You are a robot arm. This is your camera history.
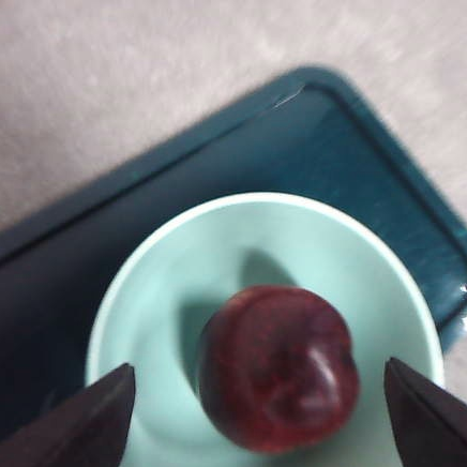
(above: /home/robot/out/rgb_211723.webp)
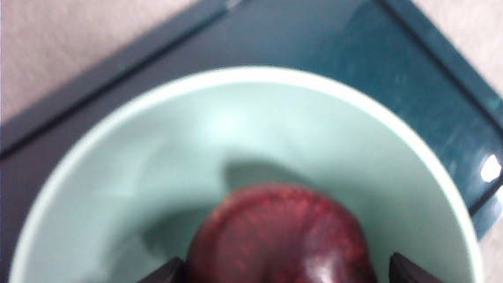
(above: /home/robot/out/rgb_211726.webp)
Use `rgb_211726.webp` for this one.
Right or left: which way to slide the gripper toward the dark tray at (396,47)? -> right
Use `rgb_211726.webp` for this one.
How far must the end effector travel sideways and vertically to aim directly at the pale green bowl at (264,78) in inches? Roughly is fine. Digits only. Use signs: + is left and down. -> 0, -2
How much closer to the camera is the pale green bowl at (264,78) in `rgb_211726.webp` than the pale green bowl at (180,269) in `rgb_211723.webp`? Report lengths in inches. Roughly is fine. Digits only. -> 3
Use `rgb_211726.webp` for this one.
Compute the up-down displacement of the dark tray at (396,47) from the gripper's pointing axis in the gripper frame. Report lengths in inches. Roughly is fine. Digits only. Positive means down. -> -2
